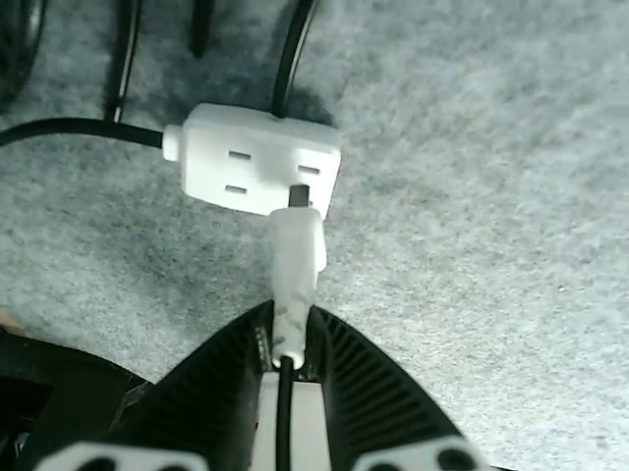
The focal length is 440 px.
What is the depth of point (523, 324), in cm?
21.9
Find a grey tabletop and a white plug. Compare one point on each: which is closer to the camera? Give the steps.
Grey tabletop: at (491, 246), depth ≈ 18.4 cm
White plug: at (296, 259), depth ≈ 12.5 cm
Depths: 12.5 < 18.4
Closer: white plug
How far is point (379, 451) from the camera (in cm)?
7.8
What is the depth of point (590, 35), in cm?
12.7
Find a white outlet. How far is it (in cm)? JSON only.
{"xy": [247, 162], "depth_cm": 14.2}
